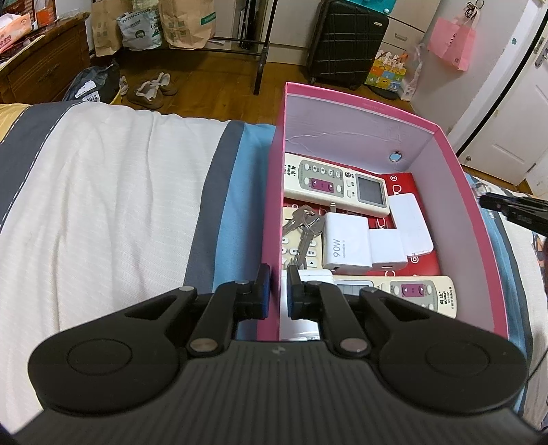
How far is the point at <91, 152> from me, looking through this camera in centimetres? 27.5 cm
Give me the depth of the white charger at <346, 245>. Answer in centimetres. 23.7 cm
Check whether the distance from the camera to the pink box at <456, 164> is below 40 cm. yes
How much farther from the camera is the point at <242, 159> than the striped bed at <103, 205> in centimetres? 7.0 cm
